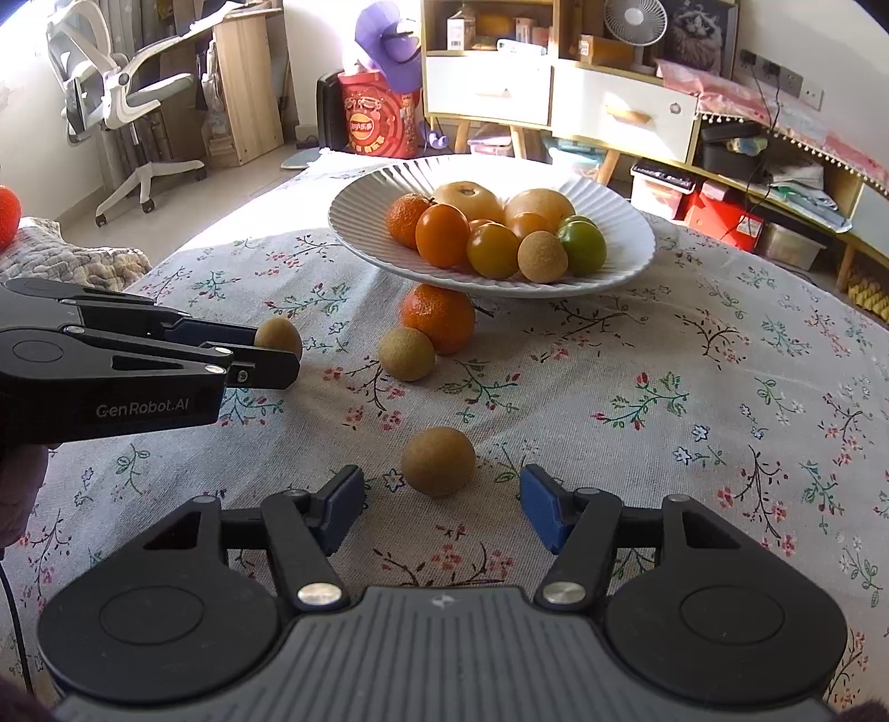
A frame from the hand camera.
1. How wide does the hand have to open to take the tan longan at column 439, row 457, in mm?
28
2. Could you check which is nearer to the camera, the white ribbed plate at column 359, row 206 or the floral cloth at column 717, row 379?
floral cloth
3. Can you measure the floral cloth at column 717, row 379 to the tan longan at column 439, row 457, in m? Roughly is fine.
0.16
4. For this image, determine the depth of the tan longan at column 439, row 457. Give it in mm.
147
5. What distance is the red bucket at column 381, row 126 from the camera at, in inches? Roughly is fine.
46
